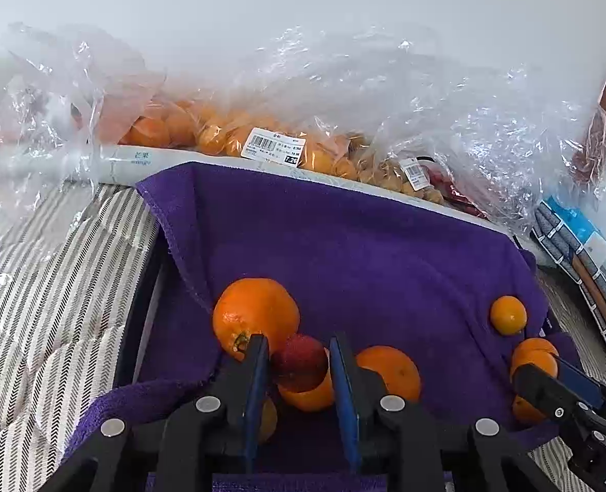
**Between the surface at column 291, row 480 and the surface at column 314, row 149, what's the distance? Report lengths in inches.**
Around 10.8 inches, point to point.

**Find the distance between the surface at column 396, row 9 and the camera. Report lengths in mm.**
I'd estimate 287 millimetres.

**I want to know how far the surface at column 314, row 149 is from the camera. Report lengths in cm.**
The camera is 30.0 centimetres from the surface at column 314, row 149.

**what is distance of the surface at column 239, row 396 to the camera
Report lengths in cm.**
I'd estimate 7.8 centimetres.

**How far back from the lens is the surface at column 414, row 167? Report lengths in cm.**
The camera is 32.9 centimetres from the surface at column 414, row 167.

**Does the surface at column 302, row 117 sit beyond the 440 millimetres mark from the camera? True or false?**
false

